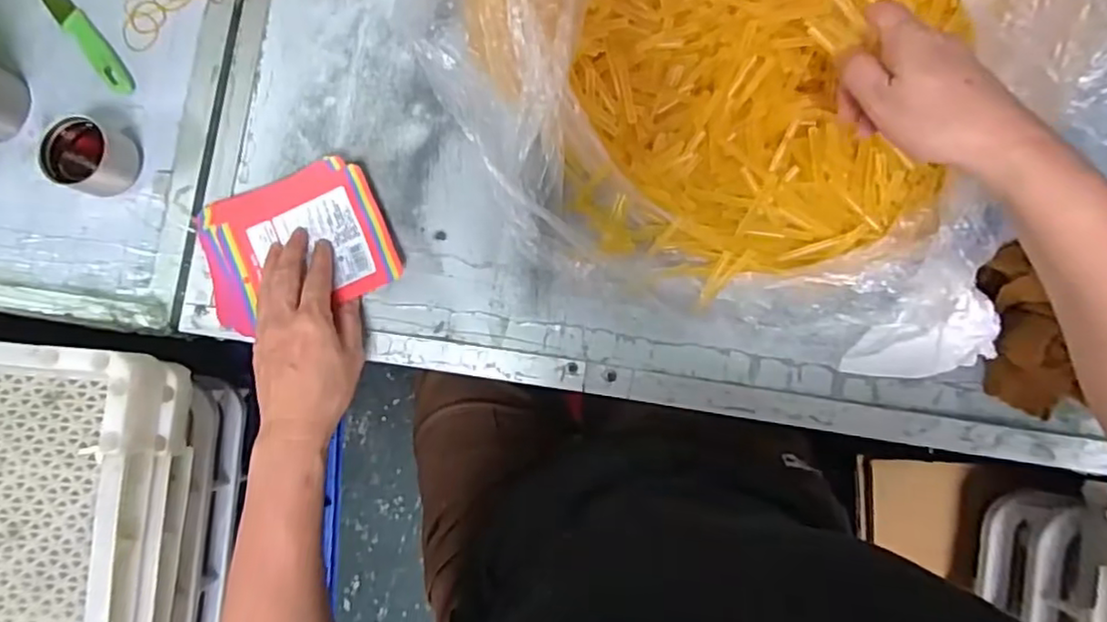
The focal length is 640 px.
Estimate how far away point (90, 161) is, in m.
0.532
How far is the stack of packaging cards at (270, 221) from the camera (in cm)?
55.0
